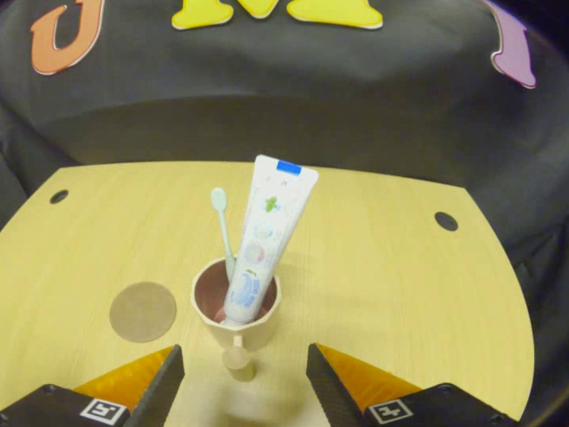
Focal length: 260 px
Between the round brown coaster near (x=143, y=311) and the beige cup near (x=257, y=334), which is further from where the shot was taken? round brown coaster
What's the depth to point (x=217, y=183) in m? Leave out the unit. 0.465
Depth estimate for point (x=353, y=202), please. I need it in m. Leave out the unit. 0.446
How much distance separates the camera from the wooden desktop near (x=374, y=280) in m? Leave out the unit. 0.319
